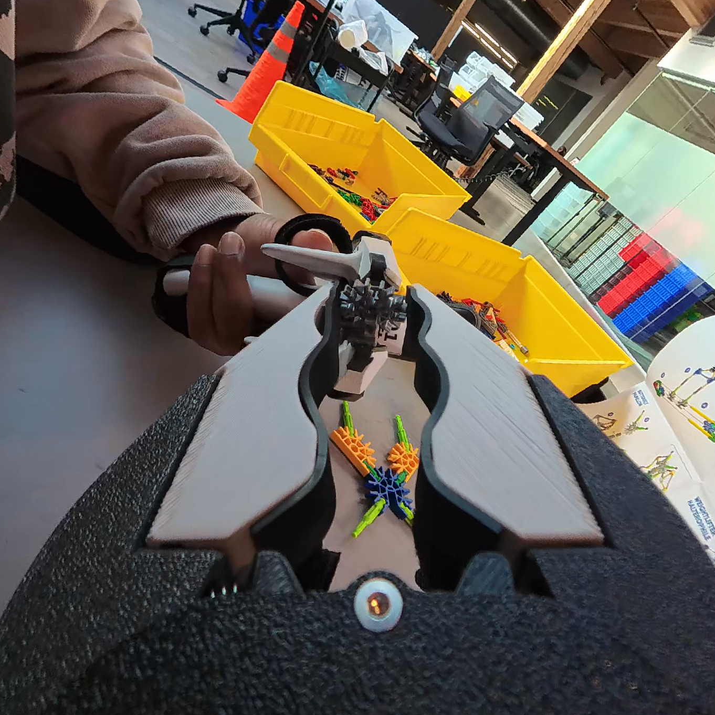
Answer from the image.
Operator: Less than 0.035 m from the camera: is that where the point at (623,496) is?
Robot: no
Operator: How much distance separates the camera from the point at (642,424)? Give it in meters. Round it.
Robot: 0.49 m
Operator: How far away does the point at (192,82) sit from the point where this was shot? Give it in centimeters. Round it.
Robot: 257 cm
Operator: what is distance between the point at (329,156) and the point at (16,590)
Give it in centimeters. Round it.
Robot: 65 cm
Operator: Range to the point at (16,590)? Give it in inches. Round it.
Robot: 7 in
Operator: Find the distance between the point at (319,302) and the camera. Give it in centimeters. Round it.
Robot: 12 cm
